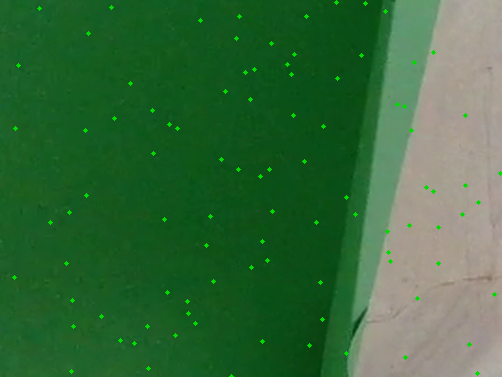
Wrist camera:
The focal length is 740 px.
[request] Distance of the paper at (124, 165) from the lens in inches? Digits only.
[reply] 3.9
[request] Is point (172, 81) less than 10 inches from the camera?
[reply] Yes.
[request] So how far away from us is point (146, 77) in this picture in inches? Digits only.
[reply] 3.8
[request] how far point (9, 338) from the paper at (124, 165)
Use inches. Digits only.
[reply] 1.1
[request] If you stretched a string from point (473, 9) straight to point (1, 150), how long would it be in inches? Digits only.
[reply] 4.0
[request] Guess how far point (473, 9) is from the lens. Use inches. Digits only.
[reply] 5.9
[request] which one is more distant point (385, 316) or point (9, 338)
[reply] point (385, 316)
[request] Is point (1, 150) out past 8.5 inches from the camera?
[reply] No.
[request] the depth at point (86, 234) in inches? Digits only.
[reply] 3.9
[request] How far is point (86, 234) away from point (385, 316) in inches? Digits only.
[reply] 3.5
